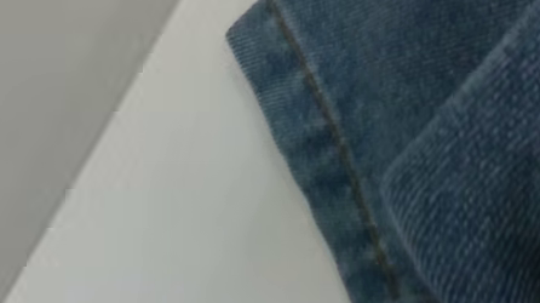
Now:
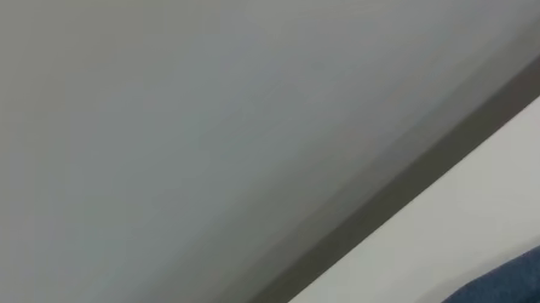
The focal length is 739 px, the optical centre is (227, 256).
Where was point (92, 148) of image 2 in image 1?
out of view
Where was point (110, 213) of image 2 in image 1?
out of view
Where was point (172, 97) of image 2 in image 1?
out of view
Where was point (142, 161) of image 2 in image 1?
out of view
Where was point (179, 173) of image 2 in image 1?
out of view
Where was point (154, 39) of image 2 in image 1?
out of view
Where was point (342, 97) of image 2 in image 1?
out of view
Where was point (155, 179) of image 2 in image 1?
out of view
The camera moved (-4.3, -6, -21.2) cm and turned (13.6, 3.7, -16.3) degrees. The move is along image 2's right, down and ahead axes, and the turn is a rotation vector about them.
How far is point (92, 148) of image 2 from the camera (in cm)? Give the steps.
Match in image 1: out of view, so can't triangulate
Depth by eye ≈ 41.3 cm
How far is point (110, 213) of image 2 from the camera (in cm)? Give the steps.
Match in image 1: out of view, so can't triangulate
Depth by eye ≈ 45.4 cm
